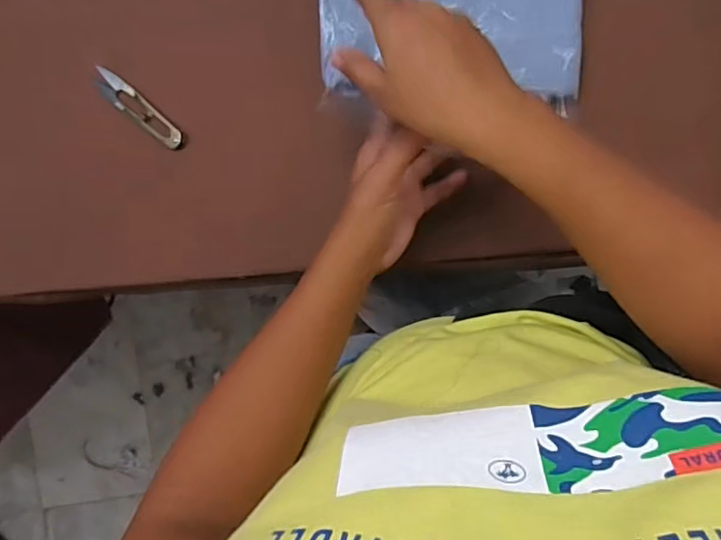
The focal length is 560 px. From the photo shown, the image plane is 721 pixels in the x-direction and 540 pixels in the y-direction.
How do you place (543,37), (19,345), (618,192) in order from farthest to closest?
(19,345) > (543,37) > (618,192)

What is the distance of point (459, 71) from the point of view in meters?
0.308

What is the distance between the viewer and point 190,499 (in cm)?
33.6

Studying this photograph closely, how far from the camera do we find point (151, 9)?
1.641 feet

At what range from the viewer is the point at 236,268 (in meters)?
0.494

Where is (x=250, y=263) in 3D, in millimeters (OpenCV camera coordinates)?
(-96, -5, 498)

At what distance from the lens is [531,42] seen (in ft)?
1.449

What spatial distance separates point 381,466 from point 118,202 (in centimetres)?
36.5

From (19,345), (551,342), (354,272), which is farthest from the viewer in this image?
(19,345)

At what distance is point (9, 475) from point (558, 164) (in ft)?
5.718

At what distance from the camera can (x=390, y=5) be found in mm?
337

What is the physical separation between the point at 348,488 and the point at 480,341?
164 millimetres

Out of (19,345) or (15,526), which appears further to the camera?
(15,526)

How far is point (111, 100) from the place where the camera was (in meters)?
0.502

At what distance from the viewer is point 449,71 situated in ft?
1.009

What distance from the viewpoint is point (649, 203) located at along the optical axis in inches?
11.07

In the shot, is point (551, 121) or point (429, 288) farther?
point (429, 288)

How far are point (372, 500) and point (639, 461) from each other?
97 millimetres

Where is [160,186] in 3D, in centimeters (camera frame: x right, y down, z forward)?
(-17.0, -7.1, 48.8)

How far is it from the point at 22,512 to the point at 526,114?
177.5 cm

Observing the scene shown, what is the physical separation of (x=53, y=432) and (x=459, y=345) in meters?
1.513

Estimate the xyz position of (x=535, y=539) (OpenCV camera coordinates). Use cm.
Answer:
(5.7, 8.8, 18.3)
